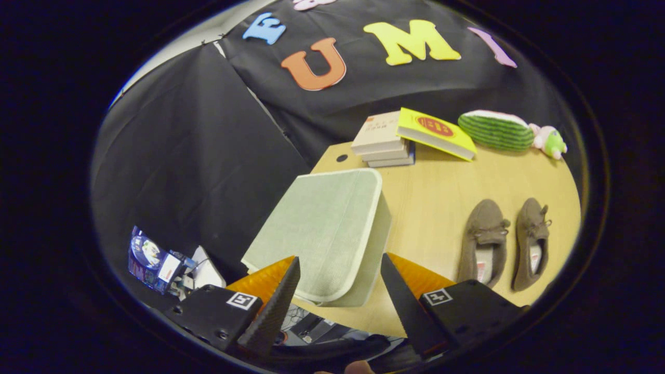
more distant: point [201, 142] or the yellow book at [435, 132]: point [201, 142]
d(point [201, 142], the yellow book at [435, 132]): 104.0 cm
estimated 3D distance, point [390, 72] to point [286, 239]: 76.7 cm
